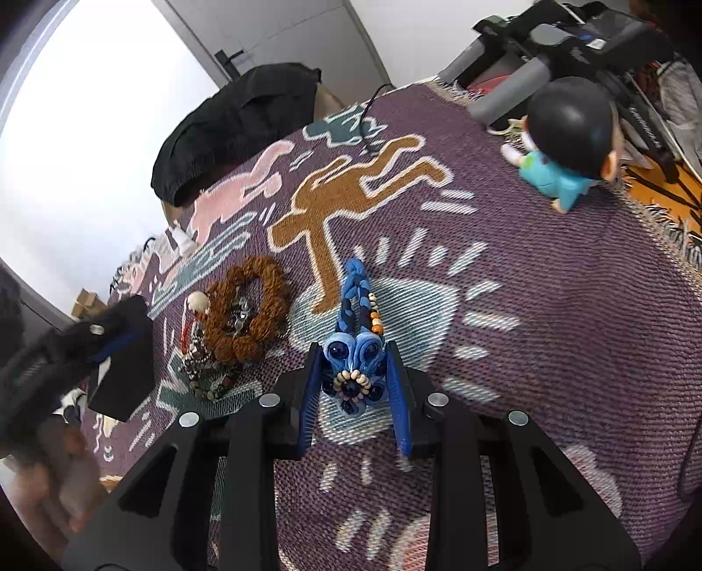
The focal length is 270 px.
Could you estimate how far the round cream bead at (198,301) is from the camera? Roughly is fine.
Roughly 19 cm
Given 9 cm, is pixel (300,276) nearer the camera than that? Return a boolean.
False
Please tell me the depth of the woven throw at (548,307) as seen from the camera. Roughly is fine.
Roughly 12 cm
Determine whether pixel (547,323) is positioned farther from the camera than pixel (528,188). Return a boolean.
False
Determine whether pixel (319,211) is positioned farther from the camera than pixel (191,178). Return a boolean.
False
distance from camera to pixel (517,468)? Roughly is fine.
Roughly 4 cm
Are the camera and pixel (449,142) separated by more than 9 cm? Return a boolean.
True
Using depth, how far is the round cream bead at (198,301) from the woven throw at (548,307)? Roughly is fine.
Roughly 24 cm
